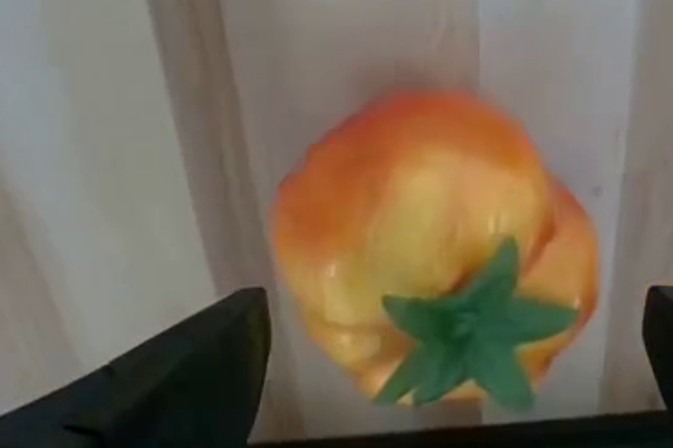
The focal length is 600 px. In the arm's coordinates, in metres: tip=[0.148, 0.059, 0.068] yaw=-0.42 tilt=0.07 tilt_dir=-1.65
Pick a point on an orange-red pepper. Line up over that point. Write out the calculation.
Orange-red pepper: at (434, 235)
Going straight down, the gripper lands at: (448, 269)
Error right in the picture ~ -0.003 m
Error up in the picture ~ 0.007 m
Picture right, in the arm's axes = (cos(yaw), sin(yaw)) = (cos(-0.42), sin(-0.42)) = (0.913, -0.408)
Picture up, in the arm's axes = (-sin(yaw), cos(yaw)) = (0.408, 0.913)
Move = error right * picture right + error up * picture up = -0.003 * (0.913, -0.408) + 0.007 * (0.408, 0.913) = (0.000, 0.008) m
New position = tip + move = (0.148, 0.059) + (0.000, 0.008) = (0.148, 0.067) m
Distance to move = sqrt(0.000**2 + 0.008**2) = 0.008 m
Lined up before moving (within 0.02 m)? 0.008 < 0.02, so yes
